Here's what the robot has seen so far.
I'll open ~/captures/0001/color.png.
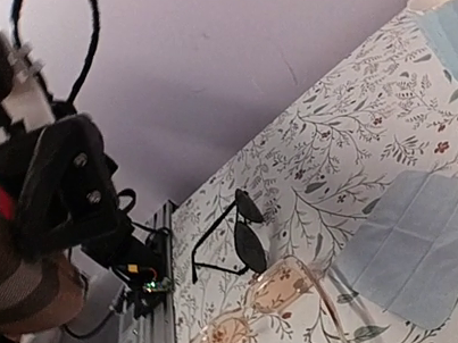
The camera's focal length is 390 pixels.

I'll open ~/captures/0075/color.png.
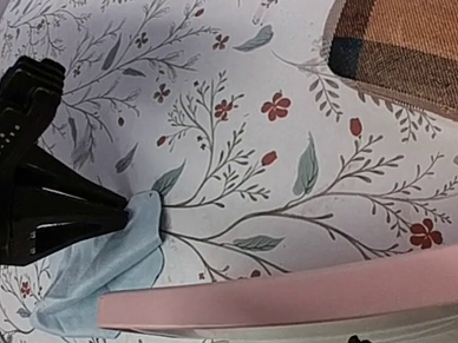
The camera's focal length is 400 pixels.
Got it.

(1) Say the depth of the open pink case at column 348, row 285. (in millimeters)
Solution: 94
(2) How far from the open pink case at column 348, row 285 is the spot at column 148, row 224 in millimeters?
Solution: 170
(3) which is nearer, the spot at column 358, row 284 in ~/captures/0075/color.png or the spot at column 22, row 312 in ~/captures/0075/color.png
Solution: spot at column 358, row 284 in ~/captures/0075/color.png
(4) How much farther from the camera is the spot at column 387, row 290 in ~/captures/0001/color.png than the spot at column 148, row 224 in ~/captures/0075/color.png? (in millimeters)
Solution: 41
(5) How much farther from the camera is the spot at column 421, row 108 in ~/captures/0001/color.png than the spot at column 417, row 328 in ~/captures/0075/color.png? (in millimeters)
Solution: 279
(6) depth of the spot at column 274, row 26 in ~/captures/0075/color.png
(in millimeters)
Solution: 232
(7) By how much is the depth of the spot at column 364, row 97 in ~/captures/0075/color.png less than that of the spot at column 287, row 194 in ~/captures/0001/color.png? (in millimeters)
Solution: 314
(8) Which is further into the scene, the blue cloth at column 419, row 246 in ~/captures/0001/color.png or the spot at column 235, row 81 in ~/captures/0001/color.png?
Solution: spot at column 235, row 81 in ~/captures/0001/color.png
